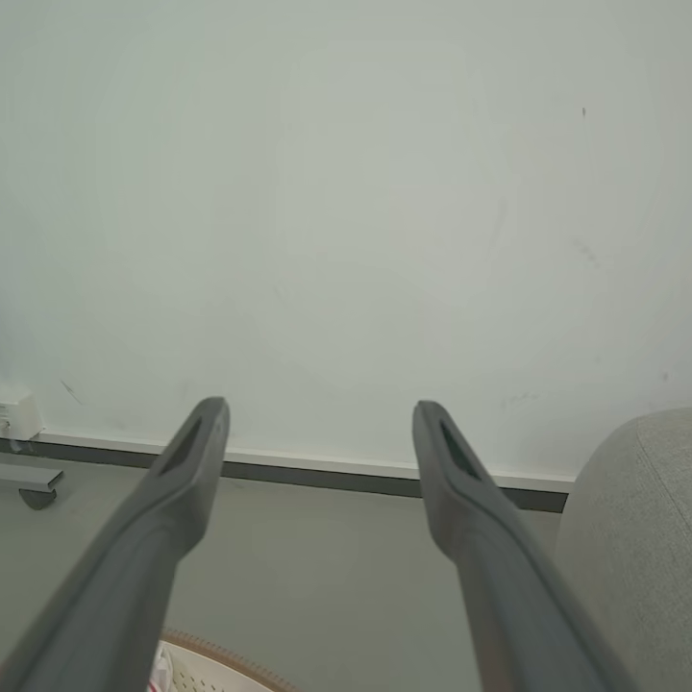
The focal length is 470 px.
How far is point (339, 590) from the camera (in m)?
0.68
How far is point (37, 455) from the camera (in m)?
1.01
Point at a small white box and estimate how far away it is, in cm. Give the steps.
Pixel: (9, 407)
Endpoints: (6, 387), (20, 438)
Size in the image = √((20 - 6)² + (438 - 387)²) = 53 px
Physical size ≈ 10.8 cm
Distance = focal length · physical size / size in the image = 470 · 10.8 / 53 = 95.8 cm
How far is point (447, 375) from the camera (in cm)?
72.0
